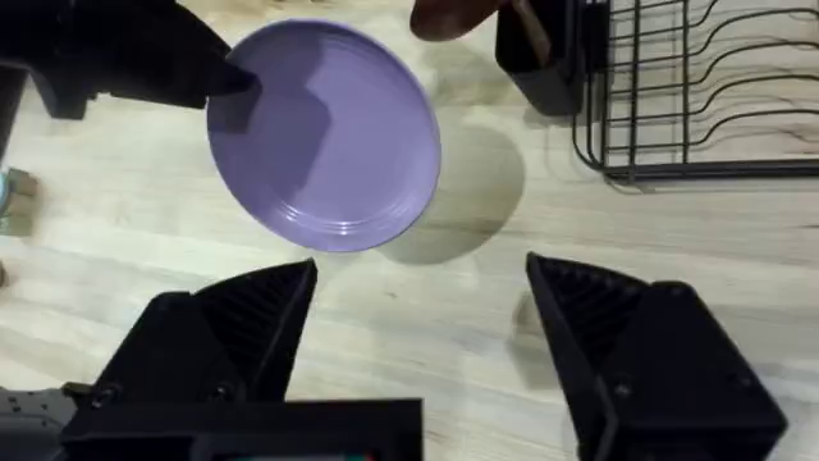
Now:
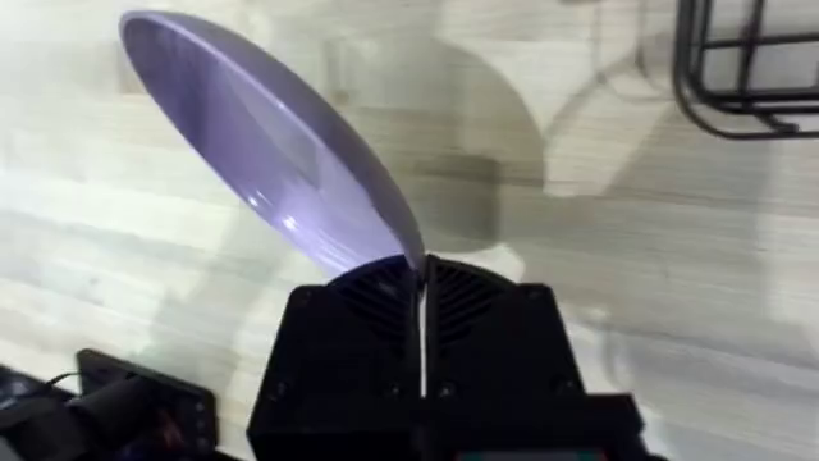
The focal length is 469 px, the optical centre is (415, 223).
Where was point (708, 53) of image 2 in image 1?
[611, 156]
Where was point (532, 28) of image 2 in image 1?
[510, 141]
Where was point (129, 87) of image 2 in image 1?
hidden
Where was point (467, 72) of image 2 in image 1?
[468, 165]
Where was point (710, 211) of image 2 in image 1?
[621, 253]
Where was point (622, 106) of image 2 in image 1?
[563, 187]
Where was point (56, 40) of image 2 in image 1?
[190, 139]
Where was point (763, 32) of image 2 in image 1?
[639, 146]
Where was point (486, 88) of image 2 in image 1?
[480, 175]
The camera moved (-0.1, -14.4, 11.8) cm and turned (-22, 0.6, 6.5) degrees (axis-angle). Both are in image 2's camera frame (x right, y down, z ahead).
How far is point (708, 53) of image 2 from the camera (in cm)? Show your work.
Match in image 1: (611, 156)
Lens distortion: small
Corrected for the turn = (611, 156) rotated by (22, -0.6, -6.5) degrees = (614, -75)
Parallax in y = -75 - 53 = -128 px
Pixels from centre = -75 - 223 = -298 px
Depth = (focal length × move down - pixels from centre × move ahead) / parallax = (469 × (-14.4) - (-298) × 11.8) / (-128) = (-6753.6 - (-3516.4)) / (-128) = -3237.2 / (-128) = 25.3 cm
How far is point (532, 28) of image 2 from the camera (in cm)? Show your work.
Match in image 1: (510, 141)
Lens distortion: small
Corrected for the turn = (510, 141) rotated by (22, -0.6, -6.5) degrees = (497, -81)
Parallax in y = -81 - 28 = -109 px
Pixels from centre = -81 - 223 = -304 px
Depth = (focal length × move down - pixels from centre × move ahead) / parallax = (469 × (-14.4) - (-304) × 11.8) / (-109) = (-6753.6 - (-3587.2)) / (-109) = -3166.4 / (-109) = 29.0 cm
